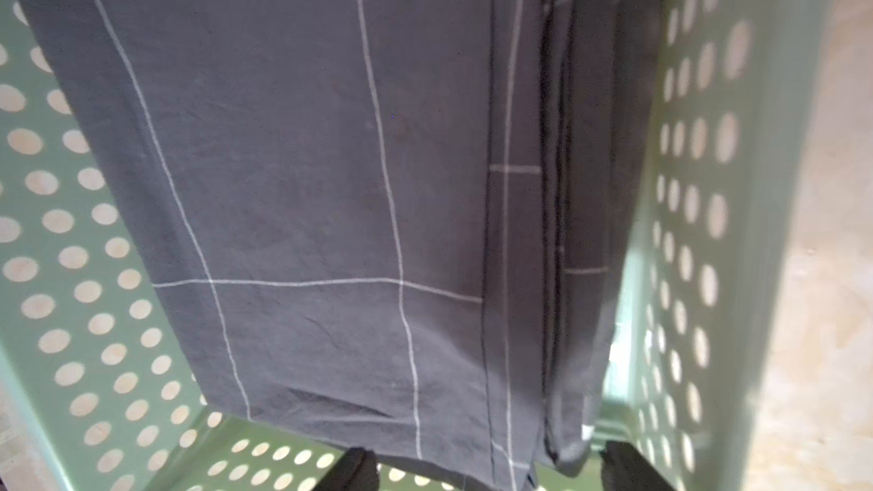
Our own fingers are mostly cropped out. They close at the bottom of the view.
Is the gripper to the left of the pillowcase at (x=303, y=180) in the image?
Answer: No.
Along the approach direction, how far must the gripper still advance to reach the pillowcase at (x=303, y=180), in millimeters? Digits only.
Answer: 62
